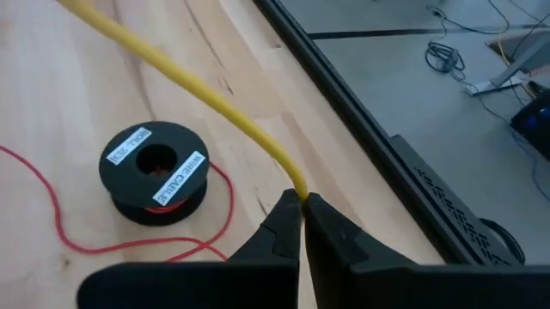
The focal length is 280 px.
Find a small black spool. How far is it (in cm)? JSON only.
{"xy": [153, 161], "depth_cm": 19.5}
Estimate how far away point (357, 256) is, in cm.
6.1
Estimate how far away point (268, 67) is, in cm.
32.4
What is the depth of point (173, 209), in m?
0.172
